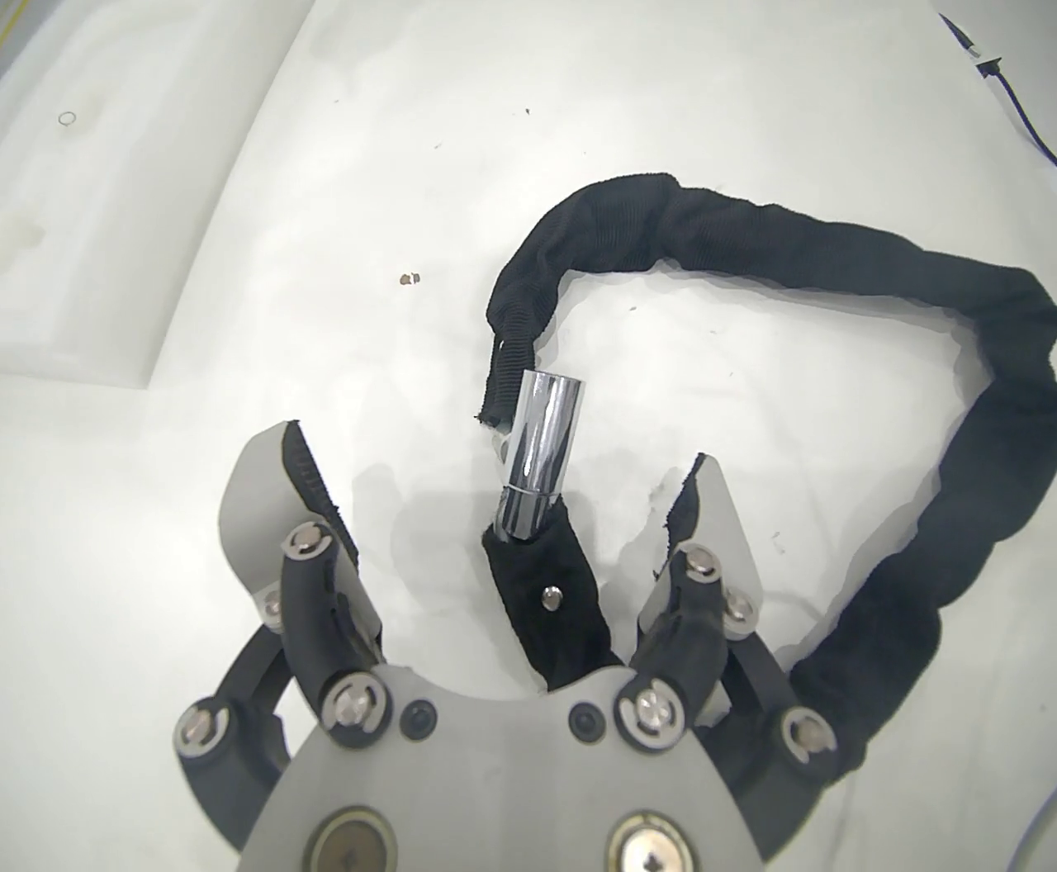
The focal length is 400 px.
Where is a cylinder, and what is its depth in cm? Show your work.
Pixel: (548, 400)
Edges: (516, 539), (555, 375)
Apparent size = √((555 - 516)² + (539 - 375)²) = 169 px
Physical size ≈ 4.7 cm
Distance from the camera = focal length × physical size / apparent size = 400 × 4.7 / 169 = 11.1 cm
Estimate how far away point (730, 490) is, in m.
0.133
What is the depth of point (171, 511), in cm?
16.4
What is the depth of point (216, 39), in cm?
18.9
